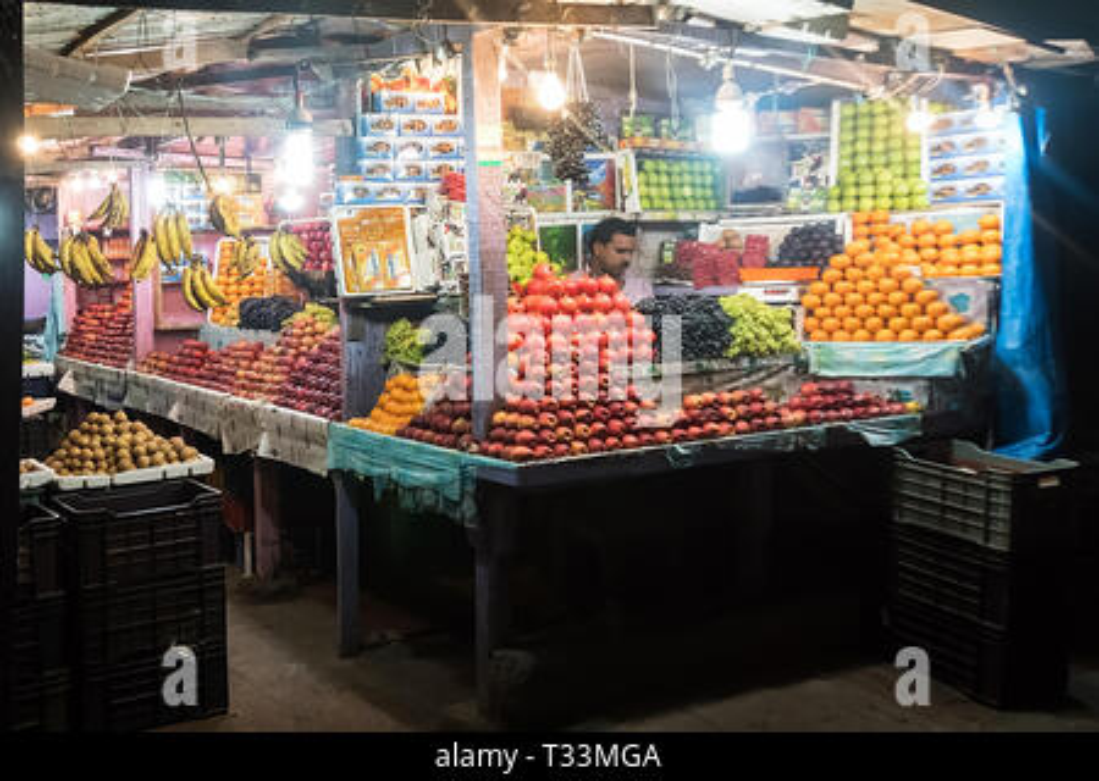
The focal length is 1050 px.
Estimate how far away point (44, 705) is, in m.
4.992
